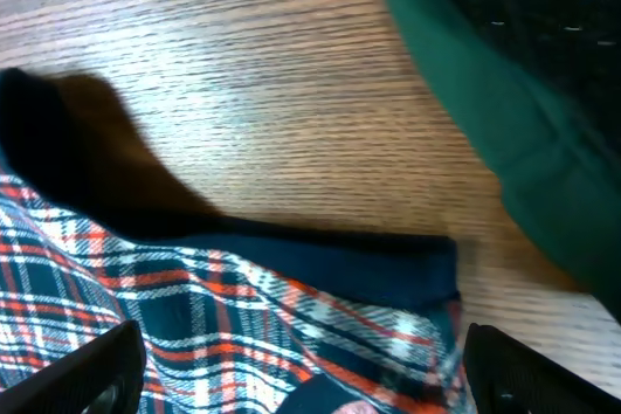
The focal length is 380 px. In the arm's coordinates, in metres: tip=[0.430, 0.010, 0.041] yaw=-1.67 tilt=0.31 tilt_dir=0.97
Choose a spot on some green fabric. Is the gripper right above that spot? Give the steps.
Green fabric: at (551, 168)
Going straight down, the gripper lands at: (339, 283)
Error right in the picture: about 0.057 m
Error up in the picture: about 0.041 m
Picture right, in the arm's axes = (cos(yaw), sin(yaw)) = (cos(-1.67), sin(-1.67)) = (-0.099, -0.995)
Picture up, in the arm's axes = (-sin(yaw), cos(yaw)) = (0.995, -0.099)
Move = error right * picture right + error up * picture up = 0.057 * (-0.099, -0.995) + 0.041 * (0.995, -0.099) = (0.035, -0.061) m
New position = tip + move = (0.430, 0.010) + (0.035, -0.061) = (0.465, -0.051) m
Distance to move = sqrt(0.035^2 + (-0.061)^2) = 0.070 m
Lined up (within 0.02 m)? 0.070 >= 0.02, so no
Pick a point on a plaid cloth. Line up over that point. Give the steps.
Plaid cloth: at (235, 298)
Going straight down, the gripper lands at: (339, 283)
Error right in the picture: about -0.044 m
Error up in the picture: about -0.019 m
Picture right, in the arm's axes = (cos(yaw), sin(yaw)) = (cos(-1.67), sin(-1.67)) = (-0.099, -0.995)
Picture up, in the arm's axes = (-sin(yaw), cos(yaw)) = (0.995, -0.099)
Move = error right * picture right + error up * picture up = -0.044 * (-0.099, -0.995) + (-0.019) * (0.995, -0.099) = (-0.015, 0.046) m
New position = tip + move = (0.430, 0.010) + (-0.015, 0.046) = (0.415, 0.056) m
Distance to move = sqrt((-0.015)^2 + 0.046^2) = 0.048 m
Already lined up (within 0.02 m)? 0.048 >= 0.02, so no
